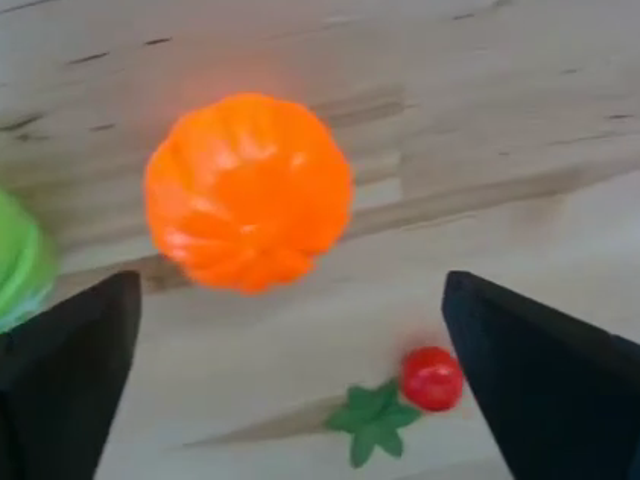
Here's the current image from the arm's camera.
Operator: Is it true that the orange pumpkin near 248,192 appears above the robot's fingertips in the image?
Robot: yes
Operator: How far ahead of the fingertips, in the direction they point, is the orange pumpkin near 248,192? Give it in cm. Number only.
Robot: 0.7
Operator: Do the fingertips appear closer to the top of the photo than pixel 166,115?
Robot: no
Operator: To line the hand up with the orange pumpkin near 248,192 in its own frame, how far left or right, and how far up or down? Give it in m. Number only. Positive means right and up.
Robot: (-0.013, 0.022)
